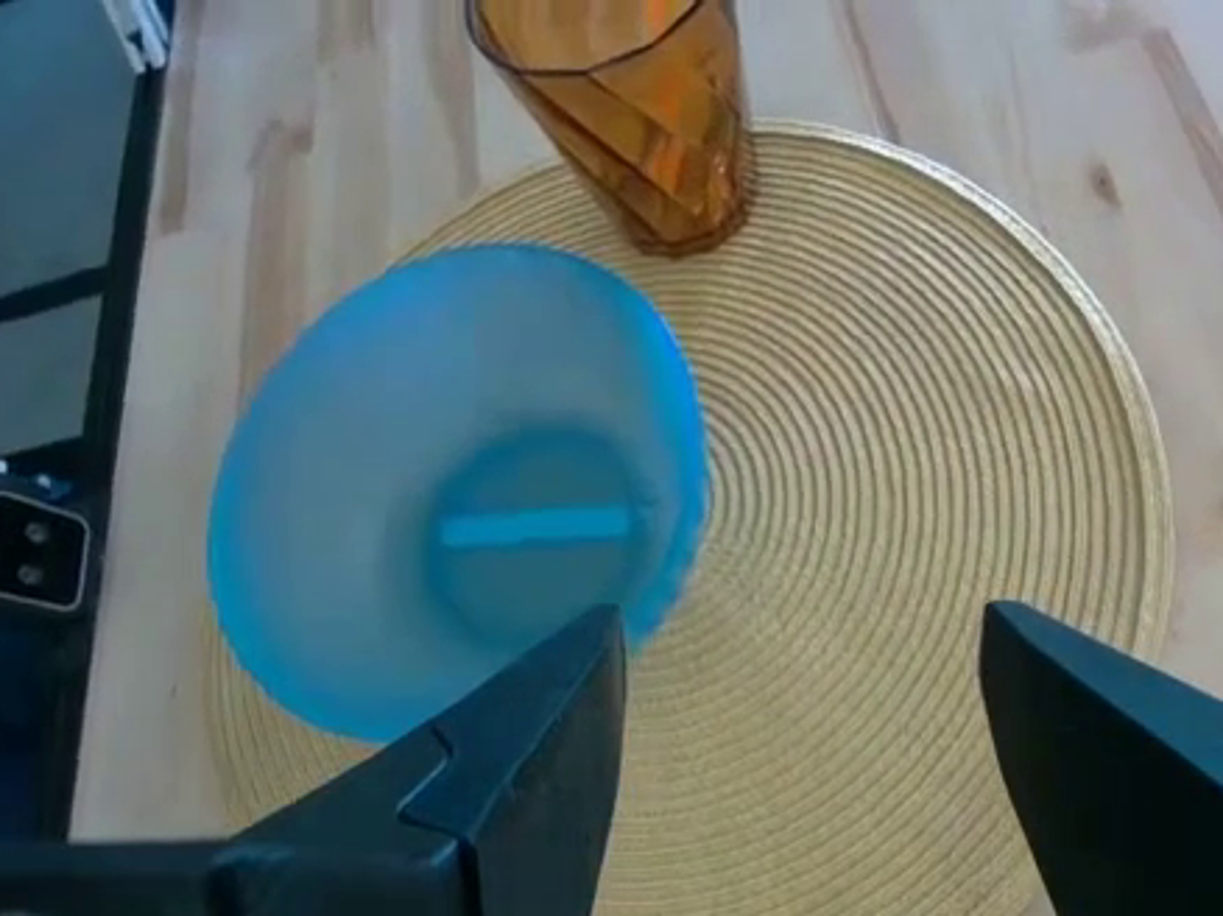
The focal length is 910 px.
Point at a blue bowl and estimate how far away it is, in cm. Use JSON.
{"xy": [459, 487], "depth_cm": 35.9}
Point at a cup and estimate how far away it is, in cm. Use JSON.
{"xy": [621, 68], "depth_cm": 27.6}
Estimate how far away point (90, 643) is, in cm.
37.8
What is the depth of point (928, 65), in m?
0.391
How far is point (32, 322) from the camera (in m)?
1.693
